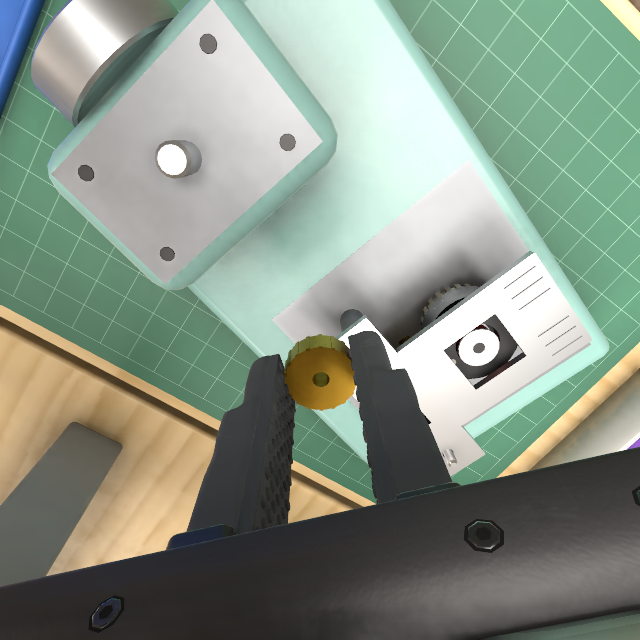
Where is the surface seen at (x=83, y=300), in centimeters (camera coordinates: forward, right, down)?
(28.5, -15.5, -1.3)

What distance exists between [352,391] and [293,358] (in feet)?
0.076

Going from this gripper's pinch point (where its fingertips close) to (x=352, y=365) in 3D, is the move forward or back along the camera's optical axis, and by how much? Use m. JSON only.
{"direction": "back", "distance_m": 0.021}

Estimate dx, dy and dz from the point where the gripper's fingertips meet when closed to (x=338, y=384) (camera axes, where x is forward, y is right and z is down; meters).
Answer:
(-0.007, 0.006, 0.005)

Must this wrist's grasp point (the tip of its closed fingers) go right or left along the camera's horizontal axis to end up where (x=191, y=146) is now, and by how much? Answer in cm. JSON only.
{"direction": "left", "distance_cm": 4.5}

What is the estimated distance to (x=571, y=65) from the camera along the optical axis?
0.785 ft

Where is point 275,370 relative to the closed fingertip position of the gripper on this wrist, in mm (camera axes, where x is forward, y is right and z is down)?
(-14, -14, -1)

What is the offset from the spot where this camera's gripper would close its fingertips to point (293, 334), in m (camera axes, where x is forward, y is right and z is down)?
(0.102, -0.016, -0.008)

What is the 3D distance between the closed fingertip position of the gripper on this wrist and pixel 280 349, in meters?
0.108

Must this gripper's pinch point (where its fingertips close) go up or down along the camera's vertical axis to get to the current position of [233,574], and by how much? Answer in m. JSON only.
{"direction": "down", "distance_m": 0.017}

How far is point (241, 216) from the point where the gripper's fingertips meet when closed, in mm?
68

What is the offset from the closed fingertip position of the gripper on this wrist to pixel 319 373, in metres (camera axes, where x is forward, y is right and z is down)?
(0.002, 0.000, 0.002)

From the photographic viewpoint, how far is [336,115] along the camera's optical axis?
210 millimetres

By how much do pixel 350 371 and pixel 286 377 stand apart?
21mm

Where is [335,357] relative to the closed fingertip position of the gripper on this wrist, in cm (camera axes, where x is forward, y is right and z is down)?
(-1.1, 0.5, -0.5)

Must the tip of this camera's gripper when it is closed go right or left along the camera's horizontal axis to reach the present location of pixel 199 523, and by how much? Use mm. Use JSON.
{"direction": "left", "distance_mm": 24}

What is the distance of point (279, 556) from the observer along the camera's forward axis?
0.059 m

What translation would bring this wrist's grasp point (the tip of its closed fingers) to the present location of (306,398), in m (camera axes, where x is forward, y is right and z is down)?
(-0.005, -0.005, 0.010)

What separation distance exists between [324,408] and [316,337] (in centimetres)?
2.5

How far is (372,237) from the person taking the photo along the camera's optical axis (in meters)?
0.233
